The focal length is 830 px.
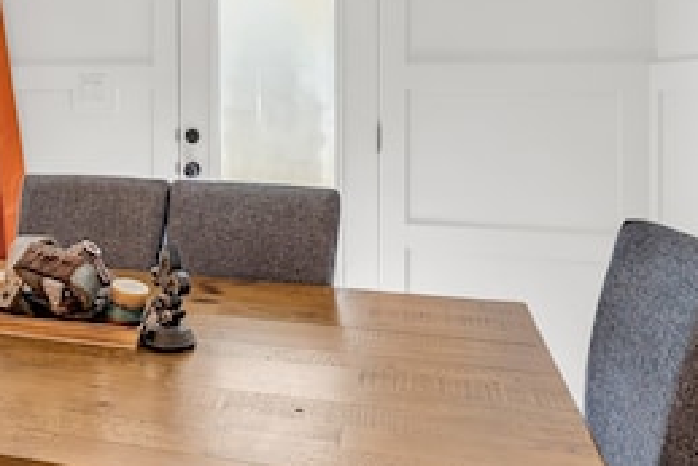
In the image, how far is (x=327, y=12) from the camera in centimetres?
324

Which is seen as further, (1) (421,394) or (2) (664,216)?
(2) (664,216)

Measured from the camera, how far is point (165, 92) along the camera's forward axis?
3327 mm

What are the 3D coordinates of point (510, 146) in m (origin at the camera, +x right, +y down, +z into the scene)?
(0.57, -0.33, 3.24)

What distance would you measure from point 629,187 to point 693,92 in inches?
21.5

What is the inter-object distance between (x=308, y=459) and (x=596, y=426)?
0.84m

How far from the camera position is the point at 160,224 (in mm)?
2228

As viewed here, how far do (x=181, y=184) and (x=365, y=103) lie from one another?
1.21 metres

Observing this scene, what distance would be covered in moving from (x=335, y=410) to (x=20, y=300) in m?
0.71

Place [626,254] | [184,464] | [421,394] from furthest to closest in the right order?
[626,254], [421,394], [184,464]

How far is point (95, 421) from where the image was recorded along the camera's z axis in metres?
1.20

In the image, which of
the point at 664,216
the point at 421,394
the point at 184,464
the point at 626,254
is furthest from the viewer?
the point at 664,216

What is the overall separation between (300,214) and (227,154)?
1.27 metres

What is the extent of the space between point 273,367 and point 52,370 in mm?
381

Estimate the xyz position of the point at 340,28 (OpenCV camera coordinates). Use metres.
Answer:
(-0.04, -0.80, 3.23)

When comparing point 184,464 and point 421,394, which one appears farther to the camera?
point 421,394

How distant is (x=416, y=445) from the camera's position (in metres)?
1.22

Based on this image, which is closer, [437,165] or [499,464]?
[499,464]

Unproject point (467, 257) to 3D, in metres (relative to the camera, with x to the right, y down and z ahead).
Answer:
(0.41, 0.08, 3.32)

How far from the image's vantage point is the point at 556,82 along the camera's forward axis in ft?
10.4

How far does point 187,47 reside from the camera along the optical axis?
329 centimetres

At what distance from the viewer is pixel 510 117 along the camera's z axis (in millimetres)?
3224

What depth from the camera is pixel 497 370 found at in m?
1.55
